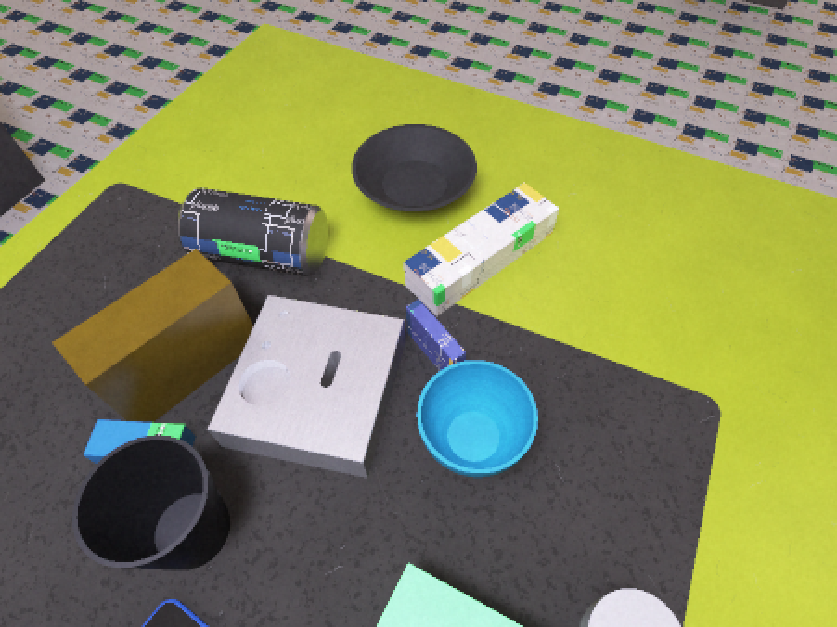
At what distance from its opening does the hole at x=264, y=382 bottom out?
1.2 cm
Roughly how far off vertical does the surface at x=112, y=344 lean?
90°
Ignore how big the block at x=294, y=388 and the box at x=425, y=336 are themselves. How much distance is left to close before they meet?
0.6 cm
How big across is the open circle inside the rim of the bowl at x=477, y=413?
8.3 cm
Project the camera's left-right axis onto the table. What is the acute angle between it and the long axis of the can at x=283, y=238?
12°
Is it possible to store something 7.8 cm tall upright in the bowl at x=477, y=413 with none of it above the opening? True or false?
false
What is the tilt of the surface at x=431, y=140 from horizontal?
43°
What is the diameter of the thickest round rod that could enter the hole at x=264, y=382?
4.0 cm
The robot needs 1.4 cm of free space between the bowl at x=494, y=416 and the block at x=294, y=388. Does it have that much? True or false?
true
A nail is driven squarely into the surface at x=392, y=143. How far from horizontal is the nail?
46°
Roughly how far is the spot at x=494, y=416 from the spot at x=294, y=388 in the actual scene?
16.2 cm
